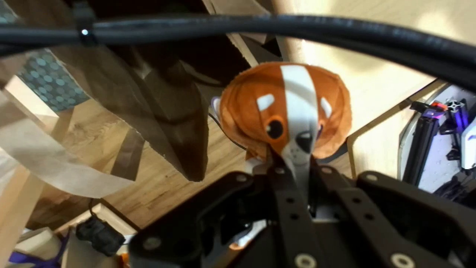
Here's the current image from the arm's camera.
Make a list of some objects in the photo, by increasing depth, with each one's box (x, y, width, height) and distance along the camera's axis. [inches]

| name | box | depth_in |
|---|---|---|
| black plastic part | [410, 101, 35, 17] | 21.1 |
| black plastic part | [402, 117, 37, 69] | 21.8 |
| black plastic part | [440, 99, 29, 62] | 22.8 |
| black plastic part | [433, 176, 35, 29] | 29.4 |
| black plastic part | [75, 215, 50, 41] | 49.1 |

